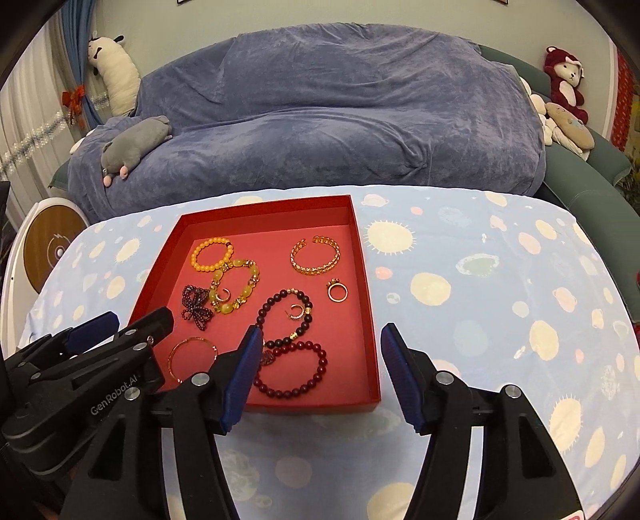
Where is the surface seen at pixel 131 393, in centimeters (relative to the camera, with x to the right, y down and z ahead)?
(-6.6, 4.3, 5.9)

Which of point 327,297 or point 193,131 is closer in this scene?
point 327,297

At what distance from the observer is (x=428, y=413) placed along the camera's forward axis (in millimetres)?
64

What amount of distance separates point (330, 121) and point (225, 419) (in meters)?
0.93

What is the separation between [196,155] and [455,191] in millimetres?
861

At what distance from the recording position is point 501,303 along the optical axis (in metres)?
0.23

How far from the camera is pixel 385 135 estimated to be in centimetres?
72.3

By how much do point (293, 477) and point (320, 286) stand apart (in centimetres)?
19.3

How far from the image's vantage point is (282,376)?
206 millimetres

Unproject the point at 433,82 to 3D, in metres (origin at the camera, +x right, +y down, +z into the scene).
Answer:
(0.518, -0.869, 0.818)

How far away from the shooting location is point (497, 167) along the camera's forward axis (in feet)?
2.29

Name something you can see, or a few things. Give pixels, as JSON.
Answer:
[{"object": "ring", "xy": [337, 291]}, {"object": "dark red bead bracelet", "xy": [296, 370]}]

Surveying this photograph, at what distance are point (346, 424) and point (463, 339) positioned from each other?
0.455 feet

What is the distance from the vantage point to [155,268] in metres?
0.25

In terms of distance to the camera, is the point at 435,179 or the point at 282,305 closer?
the point at 282,305

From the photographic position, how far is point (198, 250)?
1.055ft

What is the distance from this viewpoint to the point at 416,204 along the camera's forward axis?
35.9 cm

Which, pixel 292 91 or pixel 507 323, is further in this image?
pixel 292 91
